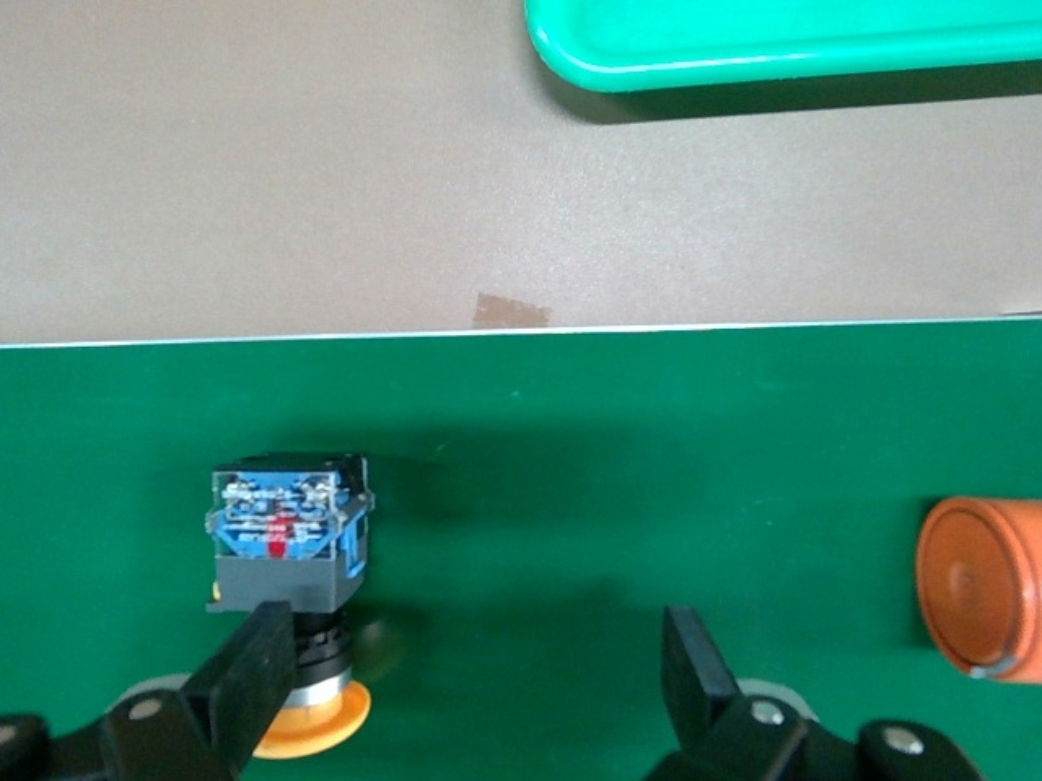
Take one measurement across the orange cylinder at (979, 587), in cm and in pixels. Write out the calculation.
True size ≈ 4.4 cm
Edge pixels: (979, 498), (979, 677)
Size in pixels = 677 - 498 = 179 px
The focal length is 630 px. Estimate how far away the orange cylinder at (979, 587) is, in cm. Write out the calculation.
Depth = focal length * true size / size in pixels = 630 * 4.4 / 179 = 15.5 cm
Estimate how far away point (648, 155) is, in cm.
24.3
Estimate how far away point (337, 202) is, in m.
0.252
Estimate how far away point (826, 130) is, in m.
0.239
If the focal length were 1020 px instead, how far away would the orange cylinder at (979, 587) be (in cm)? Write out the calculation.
Depth = focal length * true size / size in pixels = 1020 * 4.4 / 179 = 25.1 cm
